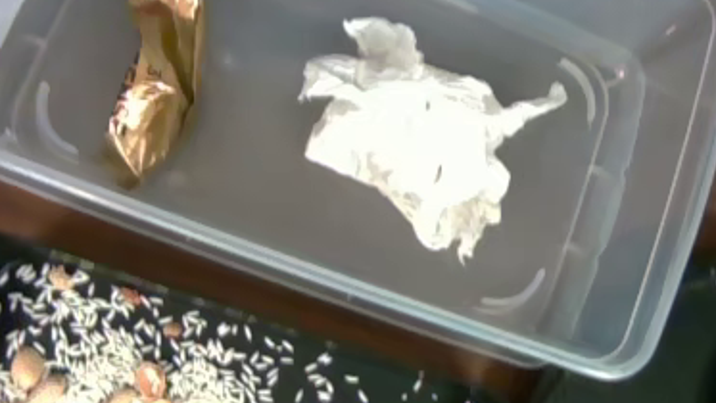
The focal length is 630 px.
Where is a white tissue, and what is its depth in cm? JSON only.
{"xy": [415, 125], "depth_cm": 29.7}
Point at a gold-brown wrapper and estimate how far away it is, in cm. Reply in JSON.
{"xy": [154, 102], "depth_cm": 28.9}
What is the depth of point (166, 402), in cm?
30.4
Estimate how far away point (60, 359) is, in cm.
29.9
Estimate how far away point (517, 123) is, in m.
0.311
